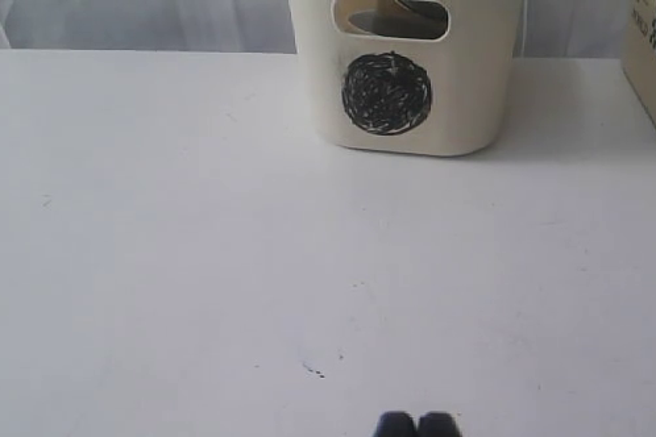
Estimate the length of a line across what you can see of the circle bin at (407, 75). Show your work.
Actual span ≈ 14.8 cm
Edges: (306, 77), (507, 77)
Span in pixels = 507 - 306 = 201 px
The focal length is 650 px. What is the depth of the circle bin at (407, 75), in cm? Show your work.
Depth = focal length × actual span / span in pixels = 650 × 14.8 / 201 = 47.9 cm
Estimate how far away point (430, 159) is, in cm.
50.5
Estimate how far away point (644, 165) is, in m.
0.50
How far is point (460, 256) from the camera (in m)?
0.41
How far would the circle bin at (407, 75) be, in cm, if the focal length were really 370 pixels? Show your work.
Depth = focal length × actual span / span in pixels = 370 × 14.8 / 201 = 27.2 cm
